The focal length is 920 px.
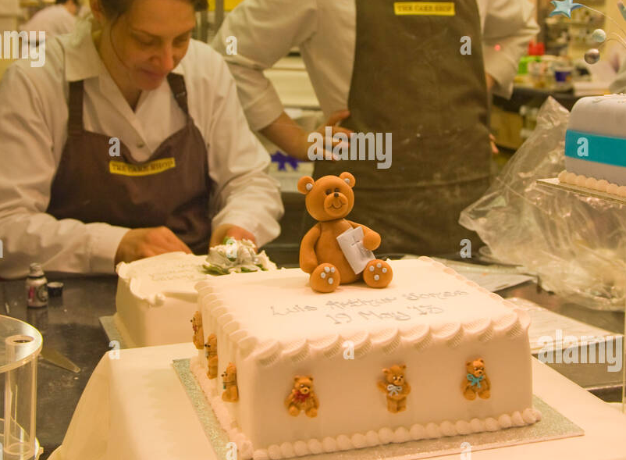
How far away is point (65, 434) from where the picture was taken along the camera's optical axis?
1110 millimetres

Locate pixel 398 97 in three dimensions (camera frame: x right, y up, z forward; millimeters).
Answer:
(215, 334, 2290)

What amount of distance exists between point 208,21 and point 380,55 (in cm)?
138

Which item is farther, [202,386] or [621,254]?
[621,254]

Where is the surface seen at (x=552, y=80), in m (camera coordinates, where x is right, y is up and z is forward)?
(1.22, 0.76, 4.61)

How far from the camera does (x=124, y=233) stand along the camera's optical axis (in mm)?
1854

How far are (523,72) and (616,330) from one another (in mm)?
3614

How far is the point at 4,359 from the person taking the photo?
91 cm

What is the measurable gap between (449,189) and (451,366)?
1472 mm

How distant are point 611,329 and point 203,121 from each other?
1.04 metres

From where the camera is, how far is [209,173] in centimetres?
213

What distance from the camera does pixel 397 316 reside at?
0.92 m

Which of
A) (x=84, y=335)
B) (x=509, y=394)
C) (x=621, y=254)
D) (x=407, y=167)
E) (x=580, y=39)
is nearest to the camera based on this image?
(x=509, y=394)

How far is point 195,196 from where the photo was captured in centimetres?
208

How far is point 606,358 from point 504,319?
0.51m

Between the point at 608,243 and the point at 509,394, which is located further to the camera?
the point at 608,243

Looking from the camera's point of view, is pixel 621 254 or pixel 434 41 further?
pixel 434 41

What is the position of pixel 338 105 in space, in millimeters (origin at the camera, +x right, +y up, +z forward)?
(65, 320, 2342)

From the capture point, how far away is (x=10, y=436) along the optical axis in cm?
100

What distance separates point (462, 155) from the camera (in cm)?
235

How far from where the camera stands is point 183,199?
2.04m

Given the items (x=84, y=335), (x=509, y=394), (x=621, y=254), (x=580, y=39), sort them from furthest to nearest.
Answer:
(x=580, y=39), (x=621, y=254), (x=84, y=335), (x=509, y=394)

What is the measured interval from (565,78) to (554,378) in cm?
379
